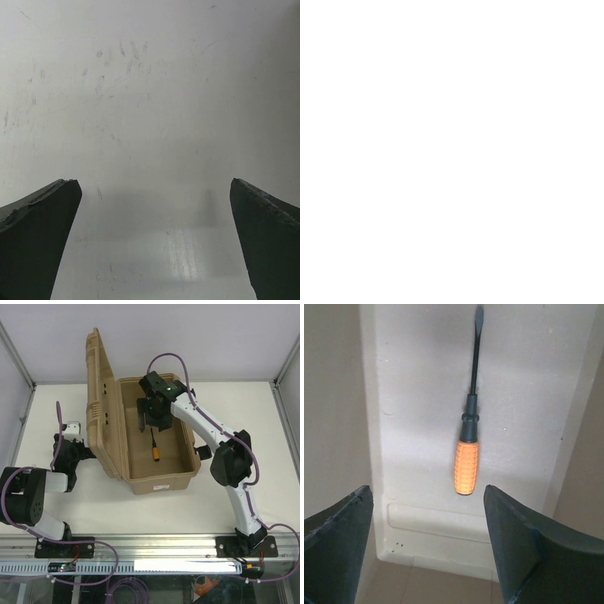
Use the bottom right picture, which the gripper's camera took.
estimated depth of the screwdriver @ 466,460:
0.253 metres.
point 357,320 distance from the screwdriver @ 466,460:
0.151 metres.
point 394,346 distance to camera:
0.231 metres.
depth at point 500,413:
0.248 metres.
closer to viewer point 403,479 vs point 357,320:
Point 357,320.
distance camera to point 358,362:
0.225 metres.
